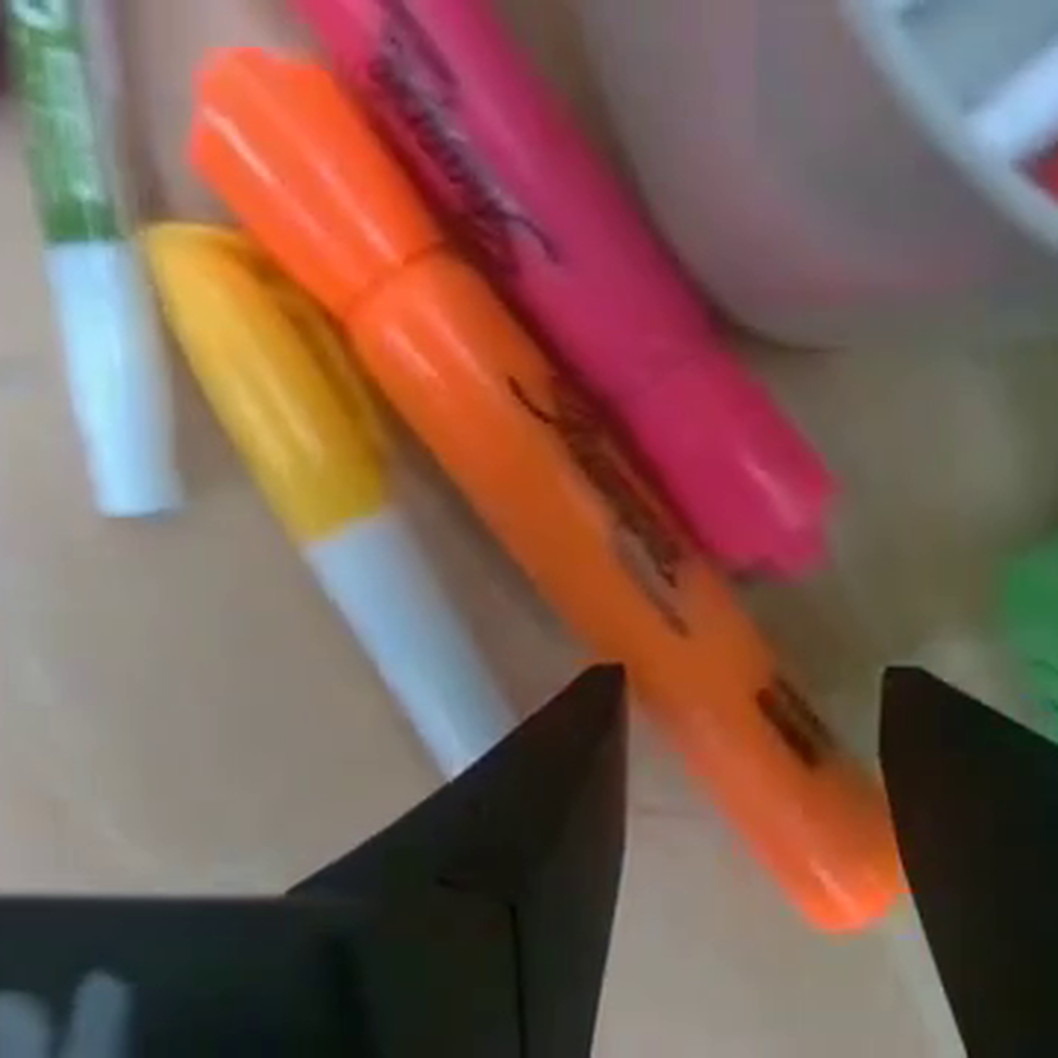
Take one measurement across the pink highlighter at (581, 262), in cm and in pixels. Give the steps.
Actual span ≈ 1.7 cm
Opposite edges: (520, 308), (643, 217)
Apparent span = √((643 - 520)² + (308 - 217)²) = 153 px
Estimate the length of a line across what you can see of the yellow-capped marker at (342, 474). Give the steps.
Actual span ≈ 1.5 cm
Opposite edges: (273, 516), (390, 447)
Apparent span = √((390 - 273)² + (516 - 447)²) = 136 px
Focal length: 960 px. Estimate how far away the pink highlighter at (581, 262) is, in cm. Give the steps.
Depth = focal length · actual span / apparent span = 960 · 1.7 / 153 = 10.7 cm
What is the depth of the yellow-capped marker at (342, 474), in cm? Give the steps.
Depth = focal length · actual span / apparent span = 960 · 1.5 / 136 = 10.6 cm
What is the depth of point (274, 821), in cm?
11.7
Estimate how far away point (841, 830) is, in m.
0.114
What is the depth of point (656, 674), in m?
0.110
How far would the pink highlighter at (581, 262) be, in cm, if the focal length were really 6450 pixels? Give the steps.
Depth = focal length · actual span / apparent span = 6450 · 1.7 / 153 = 71.7 cm
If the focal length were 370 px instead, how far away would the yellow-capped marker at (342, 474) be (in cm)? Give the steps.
Depth = focal length · actual span / apparent span = 370 · 1.5 / 136 = 4.1 cm
